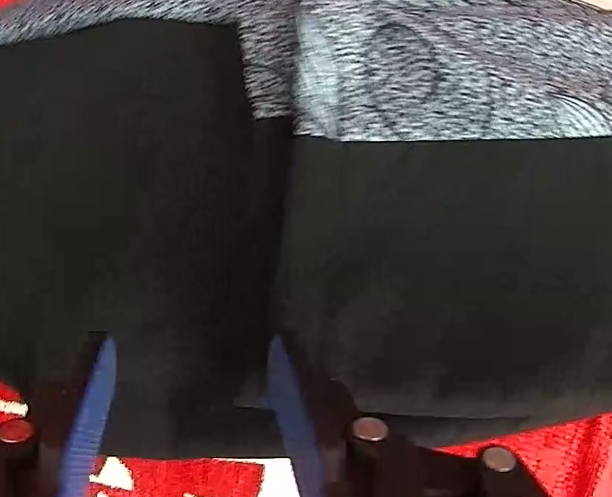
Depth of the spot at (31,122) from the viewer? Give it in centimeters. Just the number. 17.1
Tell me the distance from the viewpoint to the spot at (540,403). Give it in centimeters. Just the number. 12.9
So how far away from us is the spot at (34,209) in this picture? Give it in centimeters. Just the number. 16.8
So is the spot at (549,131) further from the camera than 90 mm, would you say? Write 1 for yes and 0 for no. 1
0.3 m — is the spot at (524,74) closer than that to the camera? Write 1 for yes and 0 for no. 1
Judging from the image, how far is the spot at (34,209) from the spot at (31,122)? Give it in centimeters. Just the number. 4.2
